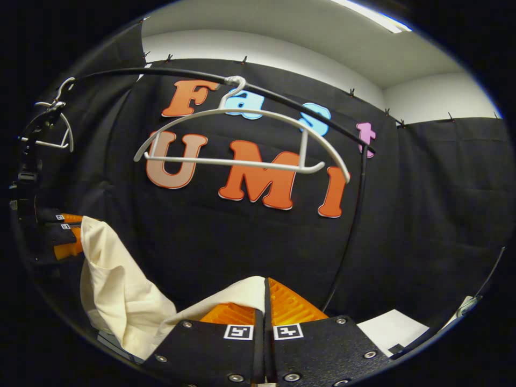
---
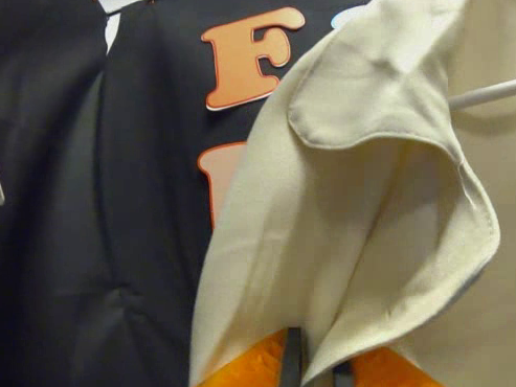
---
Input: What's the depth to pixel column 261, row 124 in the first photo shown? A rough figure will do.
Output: approx. 88 centimeters
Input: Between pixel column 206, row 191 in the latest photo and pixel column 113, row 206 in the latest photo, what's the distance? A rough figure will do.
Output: approx. 24 centimeters
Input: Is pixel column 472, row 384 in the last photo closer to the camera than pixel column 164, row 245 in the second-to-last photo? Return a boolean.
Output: true
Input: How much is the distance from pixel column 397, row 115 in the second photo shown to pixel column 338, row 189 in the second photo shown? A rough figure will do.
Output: approx. 3 centimeters
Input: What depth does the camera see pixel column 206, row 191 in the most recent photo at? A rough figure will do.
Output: approx. 72 centimeters
